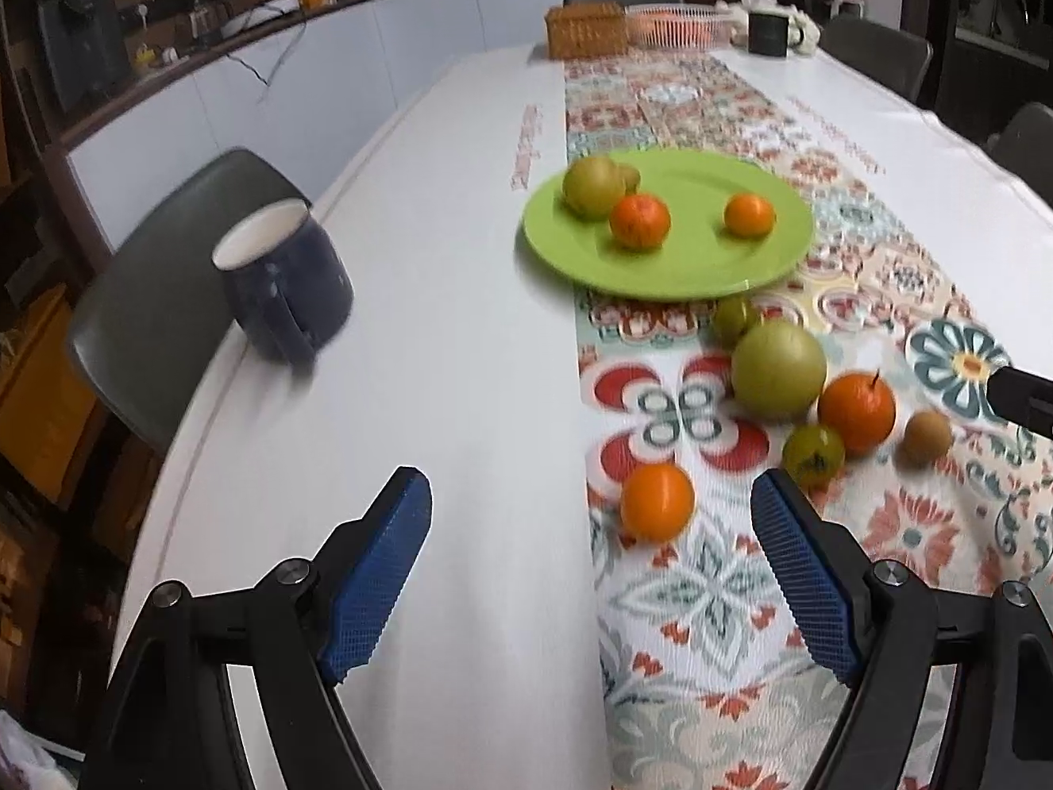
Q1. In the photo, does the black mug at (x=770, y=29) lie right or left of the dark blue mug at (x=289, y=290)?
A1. right

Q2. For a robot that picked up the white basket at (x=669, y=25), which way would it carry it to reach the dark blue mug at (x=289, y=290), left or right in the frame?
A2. left

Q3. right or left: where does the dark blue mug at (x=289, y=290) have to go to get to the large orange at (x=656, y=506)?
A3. right

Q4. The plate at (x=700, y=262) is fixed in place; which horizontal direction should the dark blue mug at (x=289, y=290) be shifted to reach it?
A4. right

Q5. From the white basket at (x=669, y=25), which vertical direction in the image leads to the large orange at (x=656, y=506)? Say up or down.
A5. down

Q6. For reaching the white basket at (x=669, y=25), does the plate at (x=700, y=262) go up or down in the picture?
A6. up

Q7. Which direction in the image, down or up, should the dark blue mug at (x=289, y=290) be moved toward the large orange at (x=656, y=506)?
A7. down

